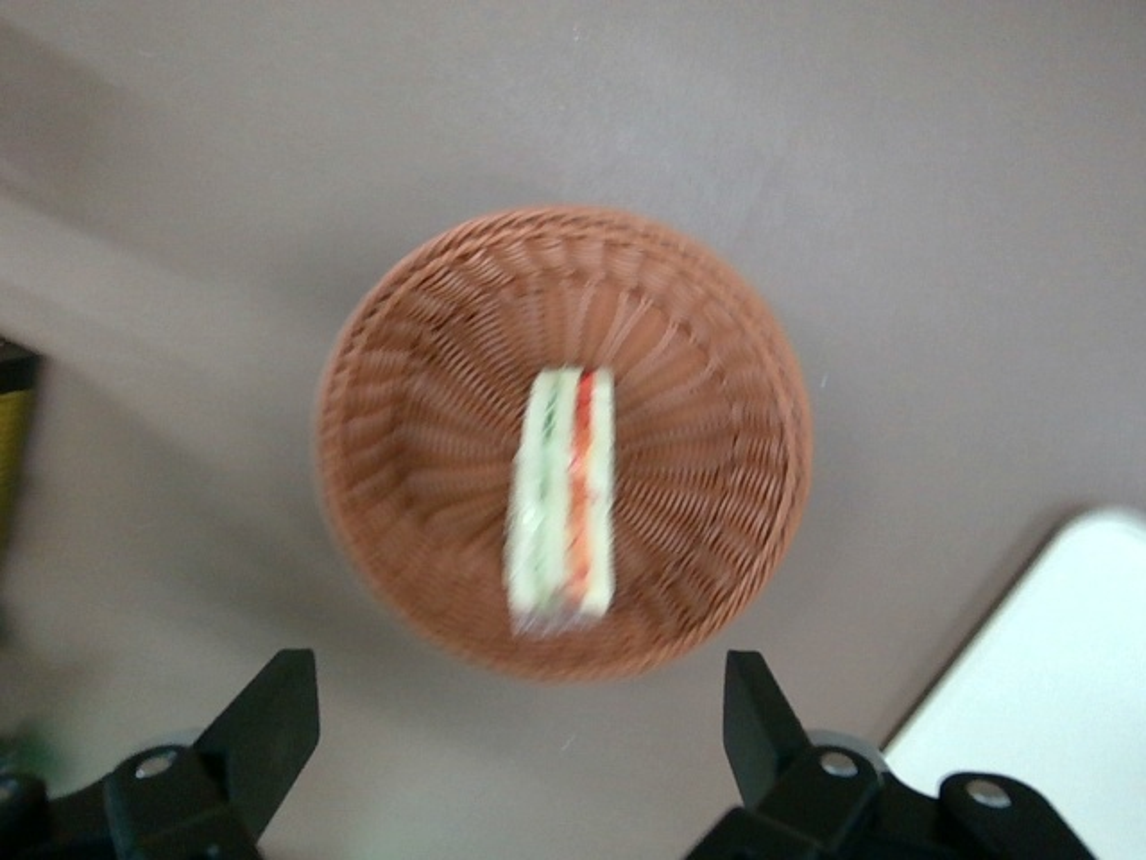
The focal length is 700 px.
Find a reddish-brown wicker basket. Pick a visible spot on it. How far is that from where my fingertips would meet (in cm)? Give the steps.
Where the fingertips would meet: at (526, 662), depth ~ 16.3 cm
Reddish-brown wicker basket: at (520, 294), depth ~ 42.7 cm
Ahead = object depth - fingertip depth = 42.7 - 16.3 = 26.4 cm
Right of the fingertips ~ -2.3 cm
Down from the fingertips ~ -14.1 cm
Straight-line distance = sqrt(ahead**2 + right**2 + down**2) = sqrt(26.4**2 + (-2.3)**2 + (-14.1)**2) = 30.0 cm
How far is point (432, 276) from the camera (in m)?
0.39
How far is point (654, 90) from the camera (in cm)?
39.9
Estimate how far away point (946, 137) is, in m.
0.40
